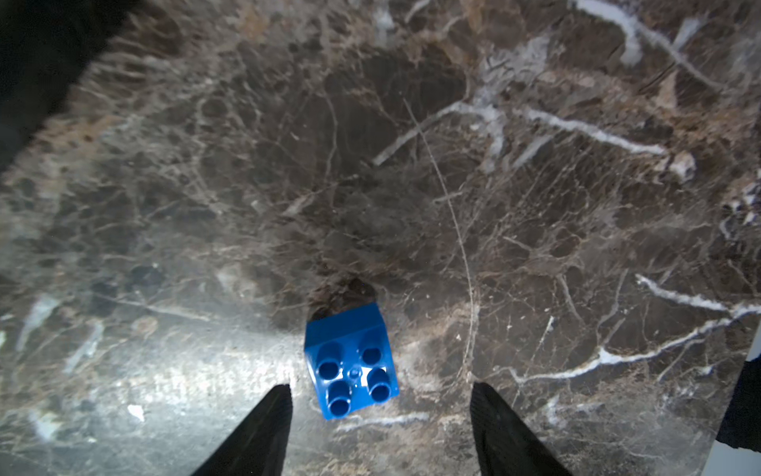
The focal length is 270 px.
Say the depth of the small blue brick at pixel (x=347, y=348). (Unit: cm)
~10.1 cm
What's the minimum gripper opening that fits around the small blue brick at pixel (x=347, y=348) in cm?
~3.1 cm
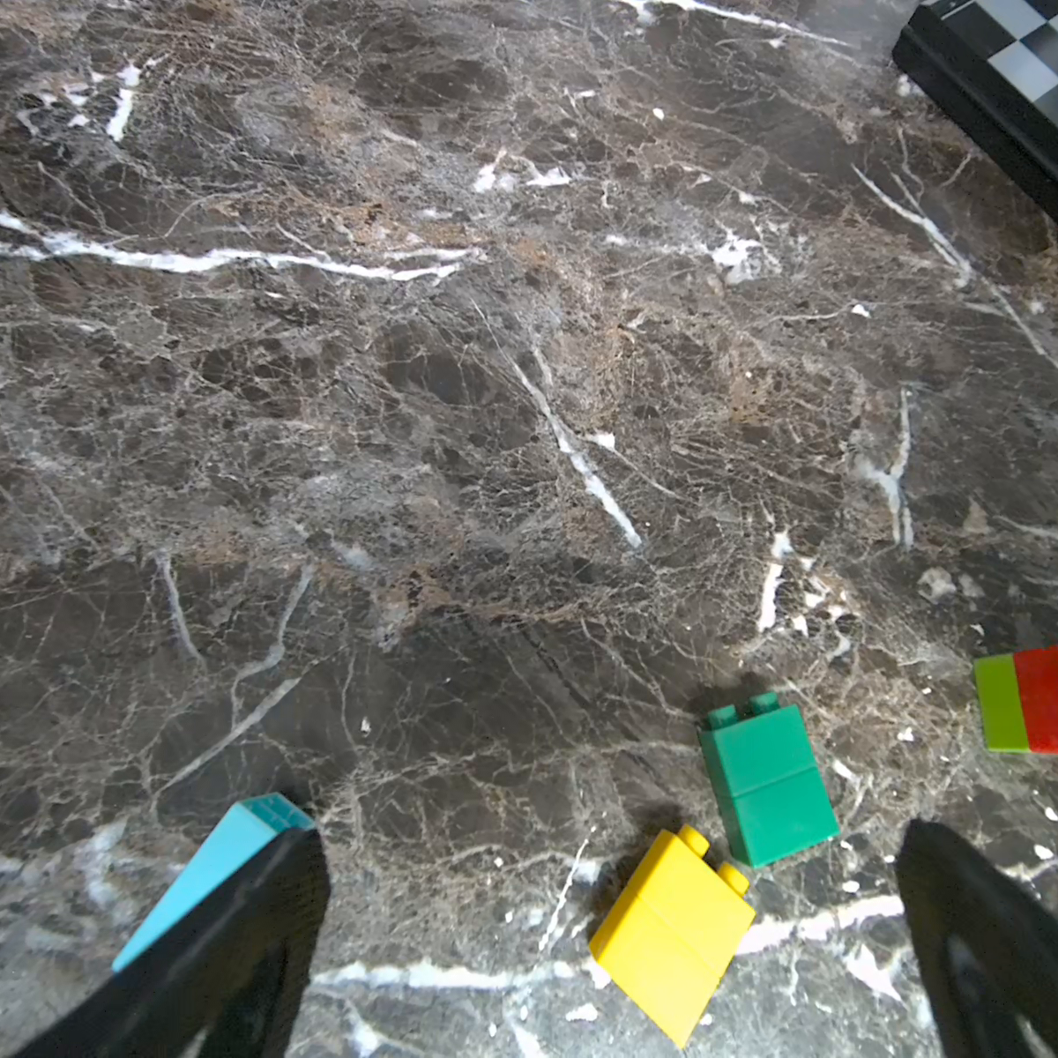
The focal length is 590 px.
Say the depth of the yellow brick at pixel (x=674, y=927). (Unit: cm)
~17.1 cm
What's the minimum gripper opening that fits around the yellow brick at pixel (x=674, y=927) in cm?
~3.5 cm
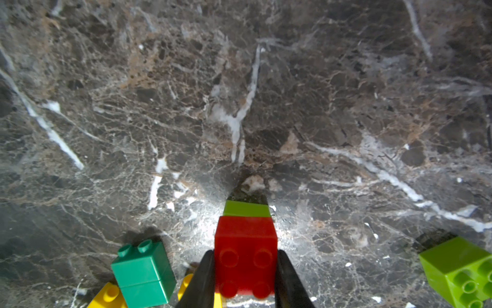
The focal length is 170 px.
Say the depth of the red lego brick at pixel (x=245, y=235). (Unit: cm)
~8.6 cm
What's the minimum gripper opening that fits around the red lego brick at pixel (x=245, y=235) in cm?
~3.1 cm
